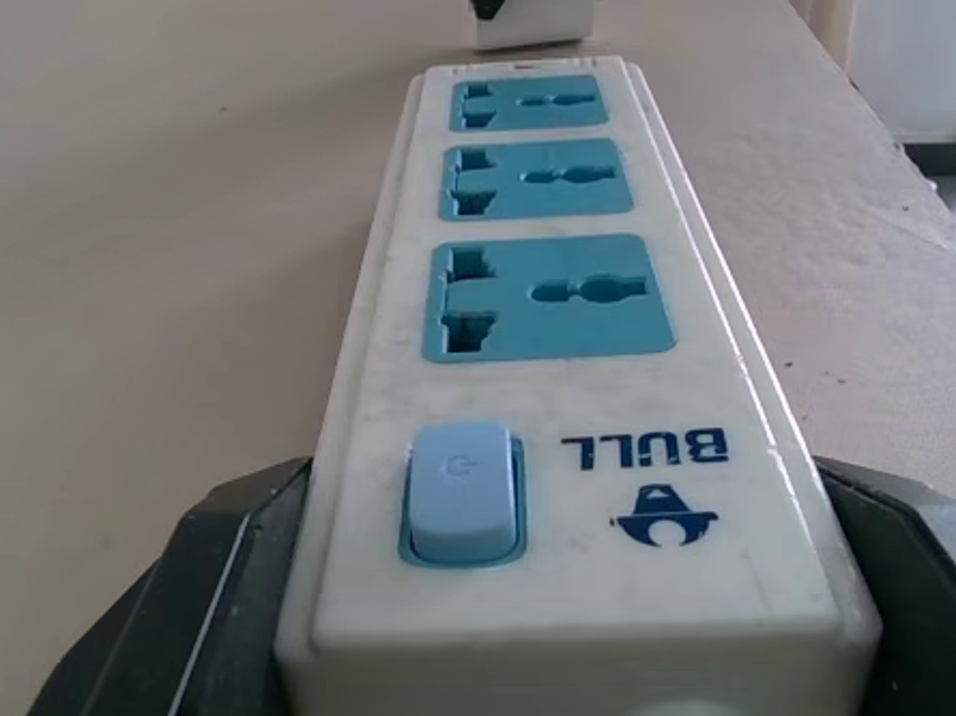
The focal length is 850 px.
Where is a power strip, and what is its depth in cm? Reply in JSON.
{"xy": [574, 570], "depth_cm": 8.1}
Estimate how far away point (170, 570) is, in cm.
7.3
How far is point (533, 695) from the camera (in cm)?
8.0
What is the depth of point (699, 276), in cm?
12.4
